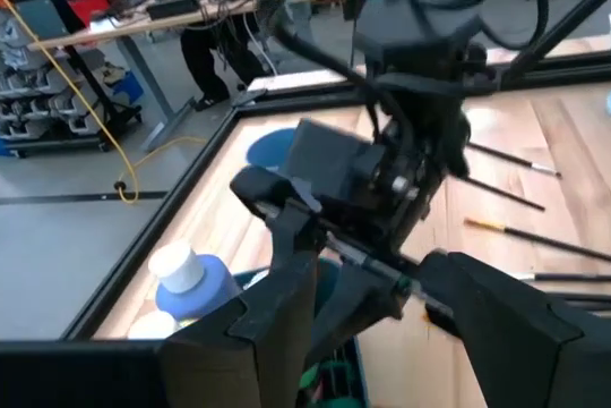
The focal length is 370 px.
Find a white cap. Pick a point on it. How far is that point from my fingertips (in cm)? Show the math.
Where the fingertips would meet: at (384, 271), depth ≈ 11.0 cm
White cap: at (174, 264), depth ≈ 22.5 cm
Ahead = object depth - fingertip depth = 22.5 - 11.0 = 11.5 cm
Right of the fingertips ≈ -11.8 cm
Down from the fingertips ≈ 1.6 cm
Total distance = √(ahead² + right² + down²) = √(11.5² + (-11.8)² + 1.6²) = 16.6 cm
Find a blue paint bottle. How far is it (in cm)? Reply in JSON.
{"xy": [197, 285], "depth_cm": 23.7}
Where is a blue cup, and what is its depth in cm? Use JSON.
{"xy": [268, 152], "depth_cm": 44.1}
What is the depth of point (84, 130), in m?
2.611
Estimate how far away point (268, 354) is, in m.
0.066
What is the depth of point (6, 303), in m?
1.731
